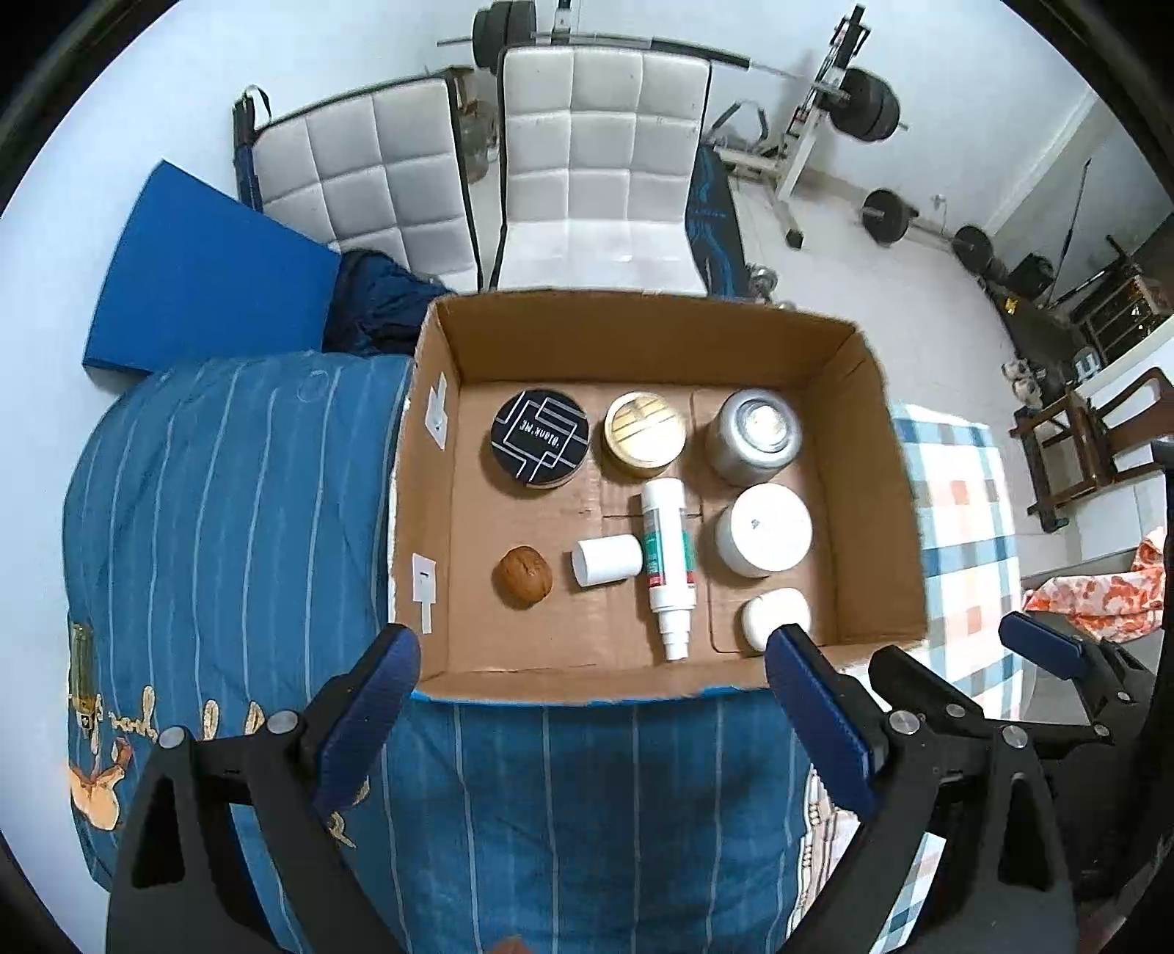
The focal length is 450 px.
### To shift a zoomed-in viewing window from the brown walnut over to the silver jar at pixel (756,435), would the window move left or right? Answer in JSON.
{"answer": "right"}

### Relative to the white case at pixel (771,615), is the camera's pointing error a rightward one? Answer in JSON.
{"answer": "no"}

